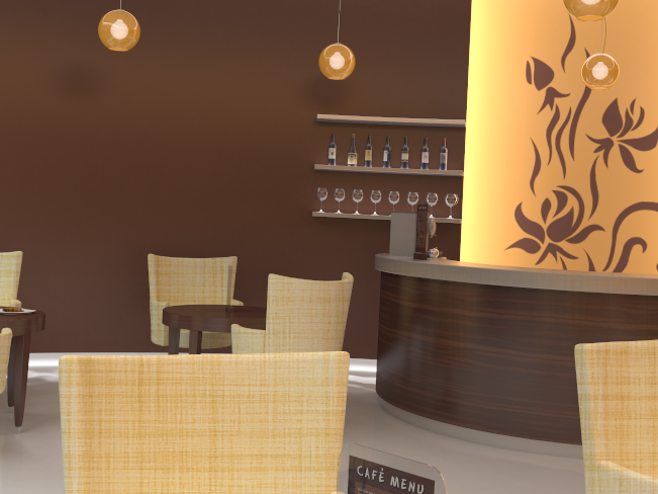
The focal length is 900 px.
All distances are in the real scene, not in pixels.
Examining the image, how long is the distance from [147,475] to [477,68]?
7223mm

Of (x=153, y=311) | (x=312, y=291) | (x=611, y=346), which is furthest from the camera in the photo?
(x=153, y=311)

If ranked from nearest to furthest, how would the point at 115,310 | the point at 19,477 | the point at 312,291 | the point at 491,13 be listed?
the point at 19,477 < the point at 312,291 < the point at 115,310 < the point at 491,13

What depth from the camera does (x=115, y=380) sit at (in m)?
2.18

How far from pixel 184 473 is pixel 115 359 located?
356mm

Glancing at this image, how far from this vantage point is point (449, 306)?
579 centimetres

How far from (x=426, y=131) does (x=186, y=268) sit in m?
2.53

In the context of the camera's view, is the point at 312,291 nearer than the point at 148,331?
Yes

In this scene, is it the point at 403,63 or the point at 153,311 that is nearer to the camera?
the point at 153,311

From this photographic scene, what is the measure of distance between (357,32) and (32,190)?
3.20m

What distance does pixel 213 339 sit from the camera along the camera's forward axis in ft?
22.1

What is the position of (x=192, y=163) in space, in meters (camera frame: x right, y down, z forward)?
(-1.22, -0.75, 7.98)

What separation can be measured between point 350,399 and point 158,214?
245 cm

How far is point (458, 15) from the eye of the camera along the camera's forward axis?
8.06 metres

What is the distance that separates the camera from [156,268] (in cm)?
701

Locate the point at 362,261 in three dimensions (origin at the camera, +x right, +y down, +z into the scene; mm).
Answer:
(303, 132, 8196)

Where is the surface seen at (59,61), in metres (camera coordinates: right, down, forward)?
(-2.31, -1.59, 7.58)

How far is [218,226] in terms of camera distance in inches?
317

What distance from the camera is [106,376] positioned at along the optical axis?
2.16 m

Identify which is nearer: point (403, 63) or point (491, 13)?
point (403, 63)

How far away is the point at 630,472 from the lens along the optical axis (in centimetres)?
262

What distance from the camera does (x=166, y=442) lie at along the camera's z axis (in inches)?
90.0

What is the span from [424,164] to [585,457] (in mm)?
5351
